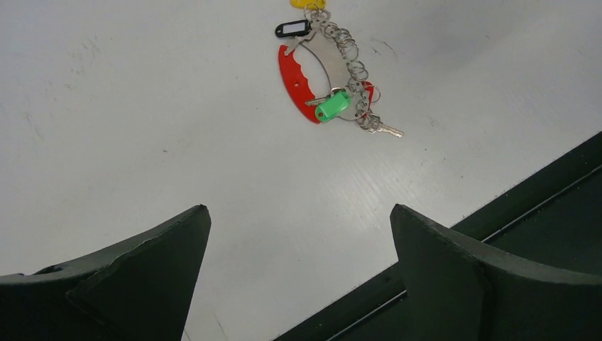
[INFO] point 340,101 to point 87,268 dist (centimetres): 34.2
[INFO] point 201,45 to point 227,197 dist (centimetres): 21.7
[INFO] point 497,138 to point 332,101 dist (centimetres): 20.2
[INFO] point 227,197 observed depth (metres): 0.389
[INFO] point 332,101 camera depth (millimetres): 383
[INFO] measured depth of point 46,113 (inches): 17.2
